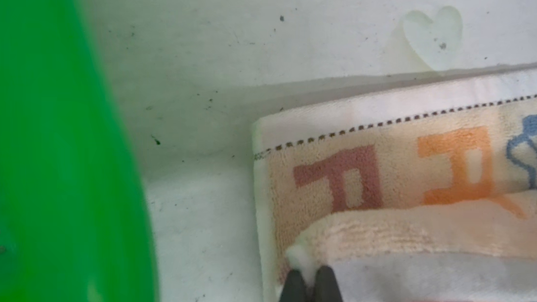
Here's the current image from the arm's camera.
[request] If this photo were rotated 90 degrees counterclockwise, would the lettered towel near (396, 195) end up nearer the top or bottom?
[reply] top
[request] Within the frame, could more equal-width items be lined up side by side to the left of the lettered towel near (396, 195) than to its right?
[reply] yes
